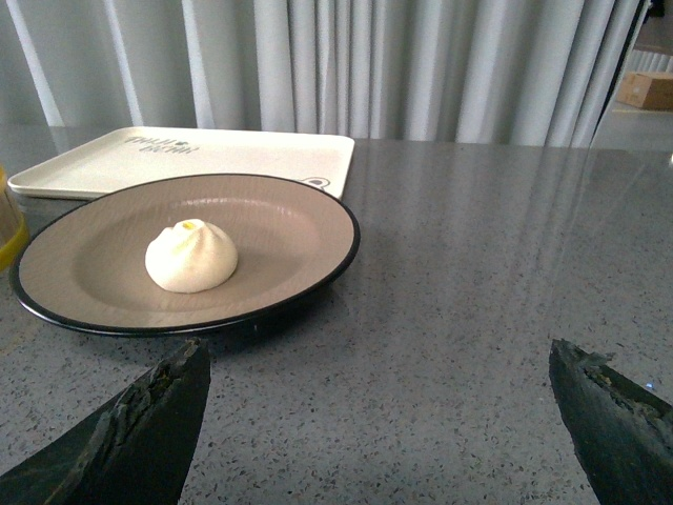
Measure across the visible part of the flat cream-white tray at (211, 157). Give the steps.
Actual size ≈ 39.7 cm
Edges: (41, 163), (350, 162)
Apparent size = sqrt((350 - 41)^2 + (163 - 162)^2) = 309 px
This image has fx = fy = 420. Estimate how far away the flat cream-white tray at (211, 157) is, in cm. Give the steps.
Depth = focal length * actual size / apparent size = 420 * 39.7 / 309 = 54.0 cm
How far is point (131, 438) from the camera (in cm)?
6.8
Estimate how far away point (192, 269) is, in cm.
26.0
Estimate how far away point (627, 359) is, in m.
0.26
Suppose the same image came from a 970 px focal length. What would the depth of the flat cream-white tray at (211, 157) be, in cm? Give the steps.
Depth = focal length * actual size / apparent size = 970 * 39.7 / 309 = 124.6 cm
